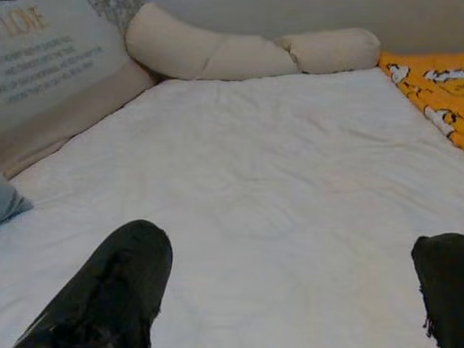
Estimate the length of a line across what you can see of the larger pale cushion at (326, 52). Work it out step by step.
Real size ≈ 25.6 cm
Opposite edges: (292, 56), (379, 46)
Apparent size = √((379 − 292)² + (56 − 46)²) = 88 px
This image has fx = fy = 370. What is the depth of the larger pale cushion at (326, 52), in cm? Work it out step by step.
Depth = focal length × real size / apparent size = 370 × 25.6 / 88 = 107.6 cm
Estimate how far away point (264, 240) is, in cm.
43.7
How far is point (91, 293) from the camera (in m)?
0.07
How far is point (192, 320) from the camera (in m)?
0.34
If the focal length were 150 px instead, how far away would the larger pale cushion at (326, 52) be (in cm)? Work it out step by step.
Depth = focal length × real size / apparent size = 150 × 25.6 / 88 = 43.6 cm
